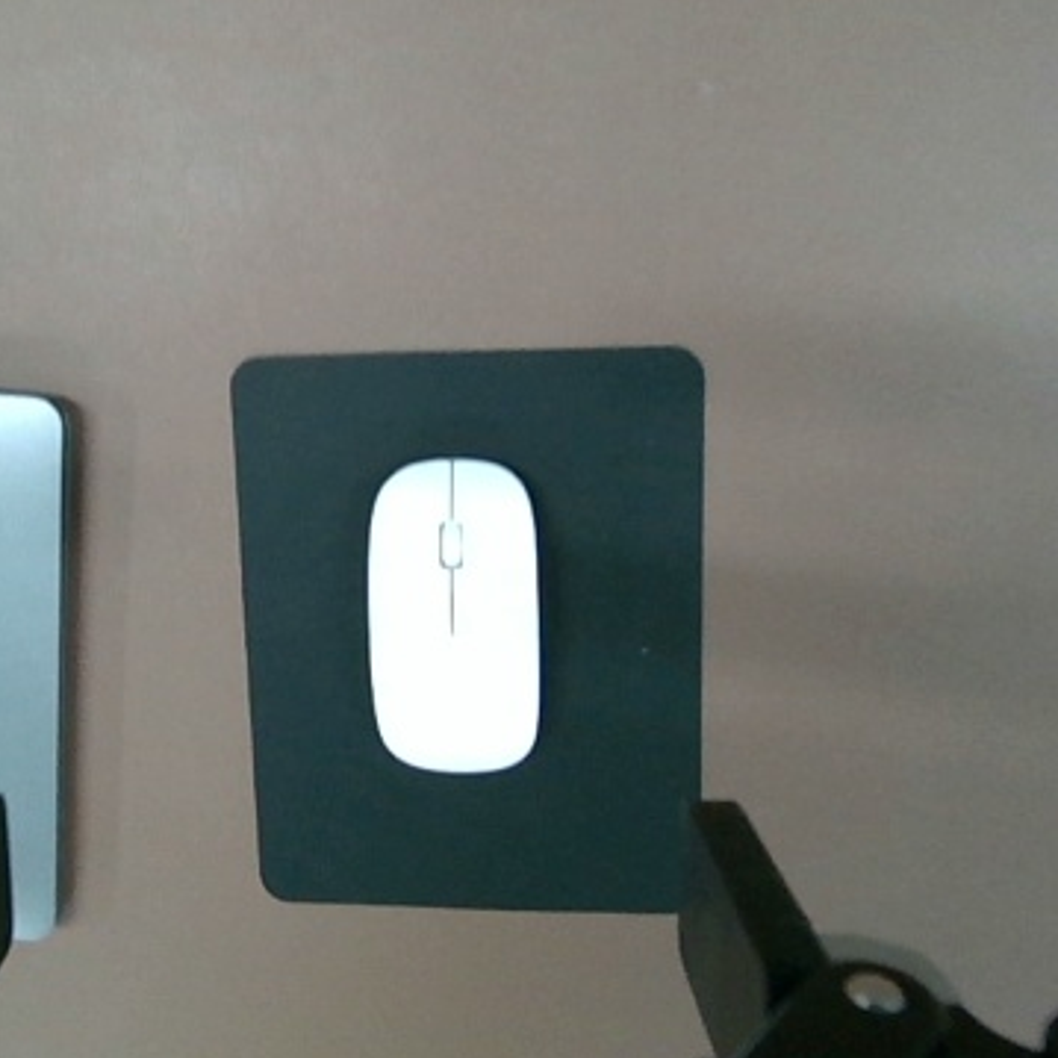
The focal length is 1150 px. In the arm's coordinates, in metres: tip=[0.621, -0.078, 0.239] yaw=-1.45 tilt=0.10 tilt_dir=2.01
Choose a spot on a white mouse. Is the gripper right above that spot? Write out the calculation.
White mouse: pixel (449, 531)
Going straight down, the gripper lands at: (450, 532)
Offset right in the picture ≈ -0.001 m
Offset up in the picture ≈ 0.000 m
Picture right, in the arm's axes = (cos(yaw), sin(yaw)) = (cos(-1.45), sin(-1.45)) = (0.121, -0.993)
Picture up, in the arm's axes = (-sin(yaw), cos(yaw)) = (0.993, 0.121)
Move = offset right × picture right + offset up × picture up = -0.001 × (0.121, -0.993) + 0.000 × (0.993, 0.121) = (0.000, 0.001) m
Goal = tip + move = (0.621, -0.078) + (0.000, 0.001) = (0.621, -0.077) m
Distance to move = √(0.000² + 0.001²) = 0.001 m
Lined up (within 0.02 m)? 0.001 < 0.02, so yes
